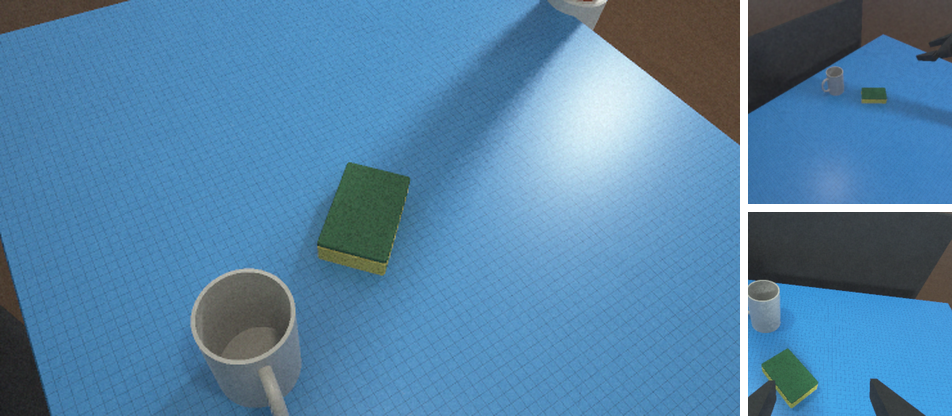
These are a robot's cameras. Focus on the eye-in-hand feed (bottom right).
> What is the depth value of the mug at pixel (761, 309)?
The depth is 45.4 cm.
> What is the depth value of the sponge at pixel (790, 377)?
The depth is 41.7 cm.
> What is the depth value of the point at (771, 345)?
The depth is 49.3 cm.
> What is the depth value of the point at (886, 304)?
The depth is 69.1 cm.
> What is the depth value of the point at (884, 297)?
The depth is 71.0 cm.
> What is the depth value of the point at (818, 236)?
The depth is 75.8 cm.
